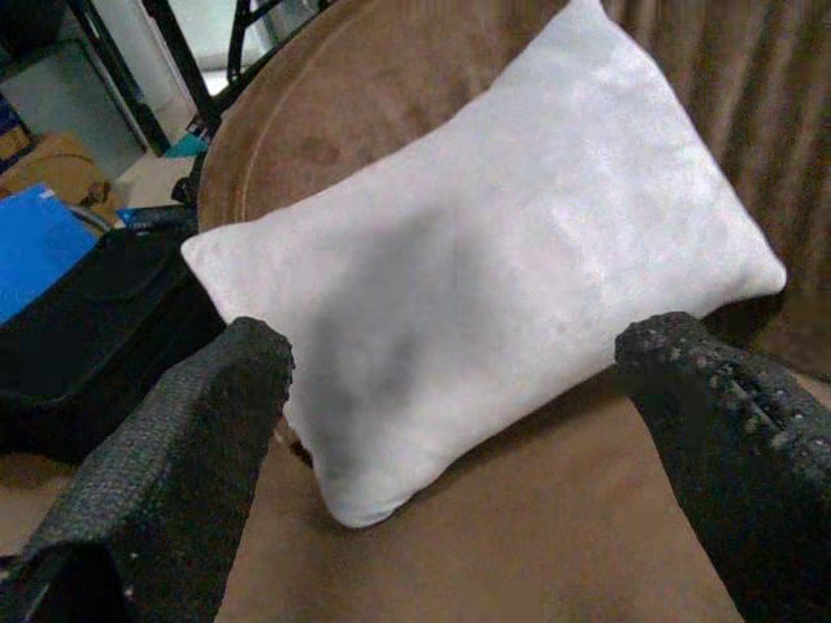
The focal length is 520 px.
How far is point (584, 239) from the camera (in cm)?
35.1
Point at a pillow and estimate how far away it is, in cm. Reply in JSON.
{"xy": [460, 282], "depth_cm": 35.2}
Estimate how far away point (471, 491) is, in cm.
41.5
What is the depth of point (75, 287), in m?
1.001
